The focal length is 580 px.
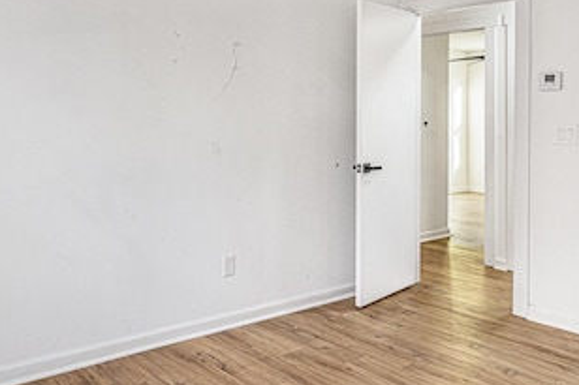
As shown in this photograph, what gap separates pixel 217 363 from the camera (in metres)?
3.05

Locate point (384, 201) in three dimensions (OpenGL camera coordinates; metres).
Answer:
(0.64, -0.04, -4.15)

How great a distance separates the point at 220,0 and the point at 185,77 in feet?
1.73

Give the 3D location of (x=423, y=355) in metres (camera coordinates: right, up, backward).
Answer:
(0.68, -0.83, -3.27)

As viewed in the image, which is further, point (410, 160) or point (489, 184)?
point (489, 184)

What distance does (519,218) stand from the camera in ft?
12.7

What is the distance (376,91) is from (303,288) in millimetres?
1416

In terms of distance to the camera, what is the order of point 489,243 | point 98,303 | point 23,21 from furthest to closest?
1. point 489,243
2. point 98,303
3. point 23,21

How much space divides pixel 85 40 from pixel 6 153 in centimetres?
67

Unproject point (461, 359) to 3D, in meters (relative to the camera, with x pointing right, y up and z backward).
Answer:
(0.86, -0.84, -3.25)

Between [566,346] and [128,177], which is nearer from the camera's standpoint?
[128,177]

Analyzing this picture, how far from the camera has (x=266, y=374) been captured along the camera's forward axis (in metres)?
2.95

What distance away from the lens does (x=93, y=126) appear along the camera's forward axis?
278 centimetres

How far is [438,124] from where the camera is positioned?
633cm

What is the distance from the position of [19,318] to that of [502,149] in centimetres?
410

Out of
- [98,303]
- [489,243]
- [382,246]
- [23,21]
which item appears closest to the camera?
[23,21]

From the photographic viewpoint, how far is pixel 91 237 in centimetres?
285

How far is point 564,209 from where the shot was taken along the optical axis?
3708 millimetres

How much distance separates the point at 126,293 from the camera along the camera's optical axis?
3.03 m

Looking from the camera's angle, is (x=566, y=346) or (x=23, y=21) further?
(x=566, y=346)

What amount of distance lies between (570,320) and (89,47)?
10.4 ft

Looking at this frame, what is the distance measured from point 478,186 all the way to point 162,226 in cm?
844

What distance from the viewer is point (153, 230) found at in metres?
3.10
